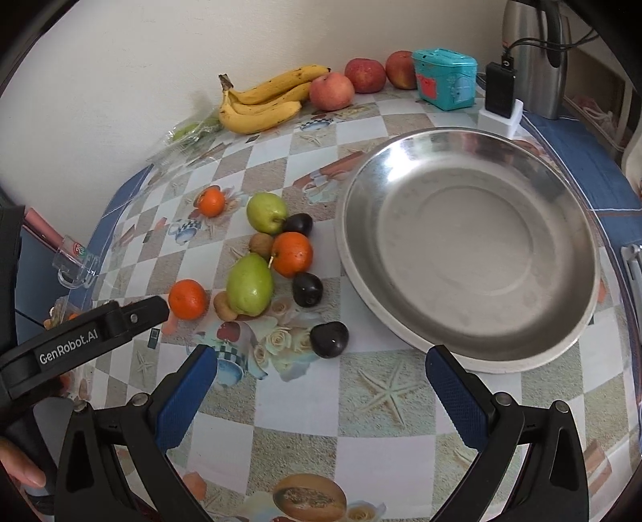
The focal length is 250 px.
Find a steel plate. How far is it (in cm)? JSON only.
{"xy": [466, 245], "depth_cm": 17.5}
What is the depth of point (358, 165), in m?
0.21
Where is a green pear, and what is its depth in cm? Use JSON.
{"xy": [250, 285], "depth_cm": 18.2}
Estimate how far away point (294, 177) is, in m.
0.27
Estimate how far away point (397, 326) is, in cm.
13.5
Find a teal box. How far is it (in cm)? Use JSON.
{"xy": [449, 93], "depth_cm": 23.4}
